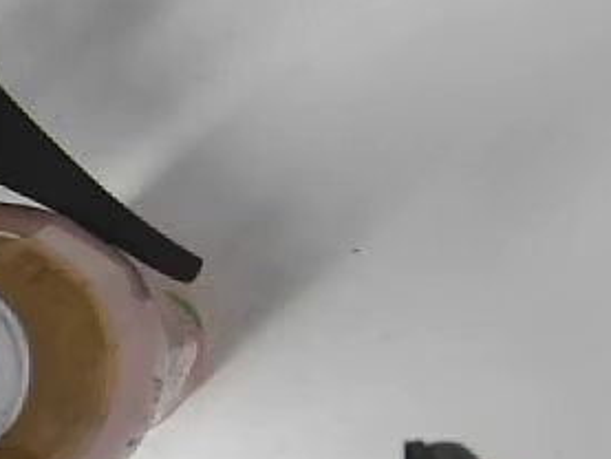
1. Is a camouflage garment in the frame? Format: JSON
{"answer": false}
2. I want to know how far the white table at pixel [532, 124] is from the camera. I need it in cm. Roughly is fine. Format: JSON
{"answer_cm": 37}
